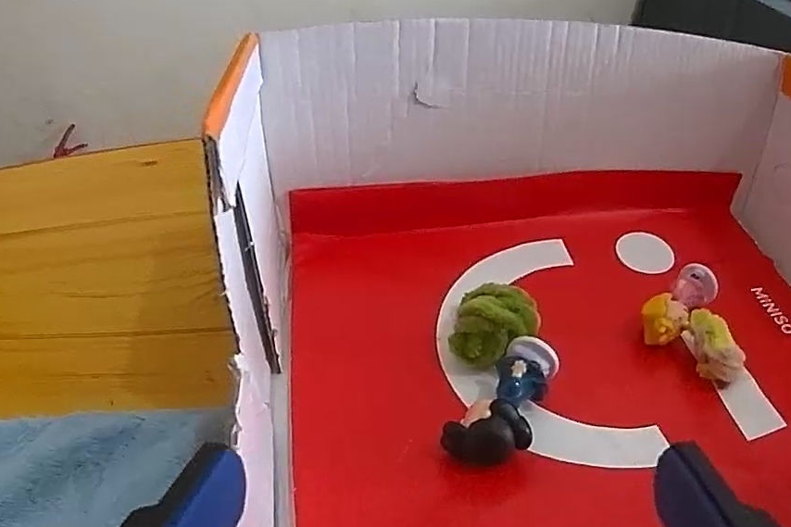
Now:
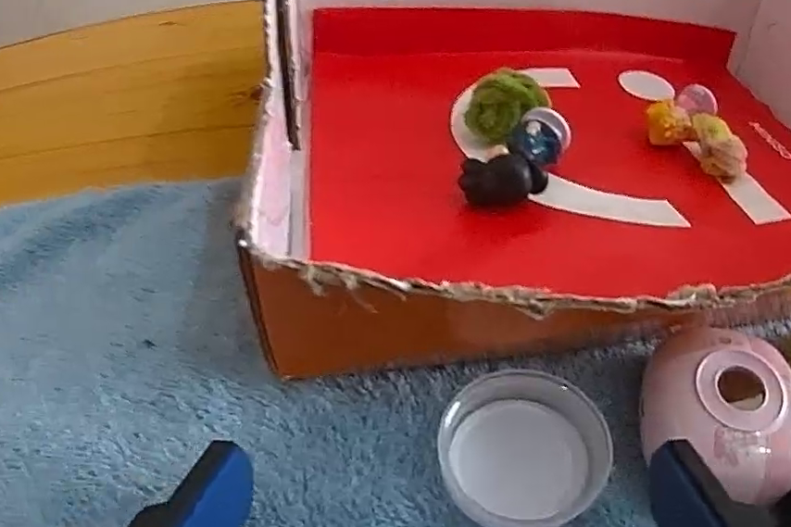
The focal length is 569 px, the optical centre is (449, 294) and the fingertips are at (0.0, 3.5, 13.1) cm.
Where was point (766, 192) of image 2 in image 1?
[763, 393]
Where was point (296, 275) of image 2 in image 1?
out of view
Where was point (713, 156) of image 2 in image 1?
[709, 364]
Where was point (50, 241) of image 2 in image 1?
[44, 480]
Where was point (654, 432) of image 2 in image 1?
out of view
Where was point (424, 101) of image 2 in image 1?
[409, 297]
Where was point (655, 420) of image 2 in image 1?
out of view
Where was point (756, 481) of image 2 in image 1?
out of view
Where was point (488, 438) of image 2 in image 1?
out of view
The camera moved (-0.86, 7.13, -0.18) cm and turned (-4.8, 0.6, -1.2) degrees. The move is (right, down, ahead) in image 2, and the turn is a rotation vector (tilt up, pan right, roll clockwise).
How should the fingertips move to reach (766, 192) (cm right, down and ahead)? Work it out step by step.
In image 1: (763, 393)
Lens distortion: too large to triangulate
Estimated depth ≈ 22.0 cm
Right of the camera ≈ 14.0 cm
Down from the camera ≈ -4.5 cm
Offset = (right, down, depth) − fingertips = (14.0, -4.5, 22.0) − (0.0, 3.5, 13.1) = (14.0, -8.0, 8.9) cm
Is that point where the fingertips would close? no
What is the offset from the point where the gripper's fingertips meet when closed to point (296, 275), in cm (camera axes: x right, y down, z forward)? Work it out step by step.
In image 1: out of view, so can't triangulate
Estimated depth ≈ 11.2 cm
Right of the camera = (x − centre x) × depth ÷ focal length = (296 − 449) × 11.2 ÷ 569 = -3.0 cm
Down from the camera = (y − centre y) × depth ÷ focal length = (275 − 294) × 11.2 ÷ 569 = -0.4 cm
Offset = (right, down, depth) − fingertips = (-3.0, -0.4, 11.2) − (0.0, 3.5, 13.1) = (-3.0, -3.9, -1.9) cm
Is that point where the fingertips would close? no
